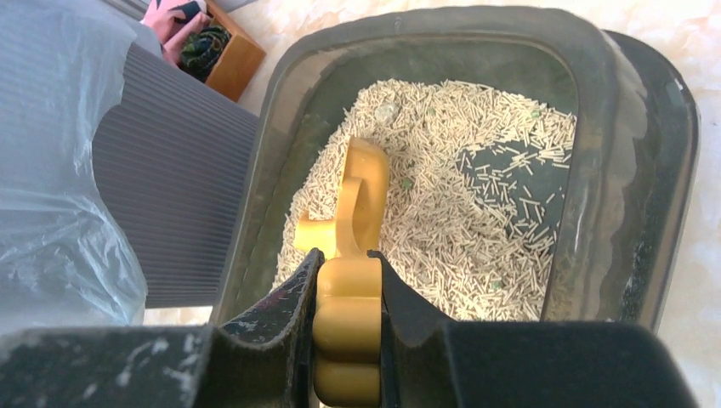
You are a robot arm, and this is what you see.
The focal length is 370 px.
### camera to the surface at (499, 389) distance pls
~3.1 centimetres

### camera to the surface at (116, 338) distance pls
~3.3 centimetres

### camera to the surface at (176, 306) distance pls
~33.1 centimetres

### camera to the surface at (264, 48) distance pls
~50.2 centimetres

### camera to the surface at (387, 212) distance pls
~28.2 centimetres

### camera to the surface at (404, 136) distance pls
~29.2 centimetres

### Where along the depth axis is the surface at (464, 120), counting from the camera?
~26.0 centimetres

